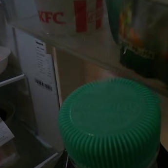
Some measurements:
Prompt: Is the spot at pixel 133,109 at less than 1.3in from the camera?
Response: No

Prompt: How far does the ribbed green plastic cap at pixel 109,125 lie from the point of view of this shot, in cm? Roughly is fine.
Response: 6cm

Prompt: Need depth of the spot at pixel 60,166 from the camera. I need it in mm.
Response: 72mm

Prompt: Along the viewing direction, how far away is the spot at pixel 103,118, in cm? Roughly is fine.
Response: 6cm

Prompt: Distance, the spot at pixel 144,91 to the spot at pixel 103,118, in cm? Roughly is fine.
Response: 2cm

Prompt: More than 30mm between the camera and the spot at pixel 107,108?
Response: Yes

